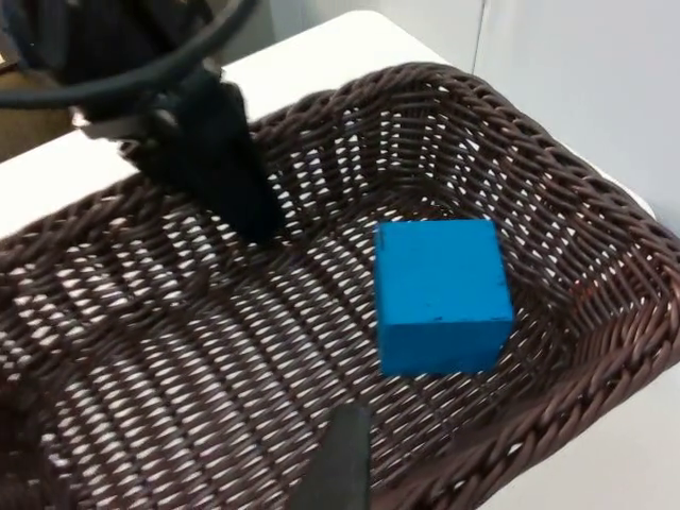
the big blue block seen at 441,292 distance from lens: 10 inches
the basket seen at 531,426 distance from lens: 9 inches
the spot at pixel 559,257 distance from lens: 12 inches
the spot at pixel 336,37 distance from lens: 34 inches
the spot at pixel 130,90 distance from lens: 9 inches
the spot at pixel 238,143 distance from lens: 10 inches
the spot at pixel 556,250 vs the spot at pixel 71,19 farther: the spot at pixel 556,250
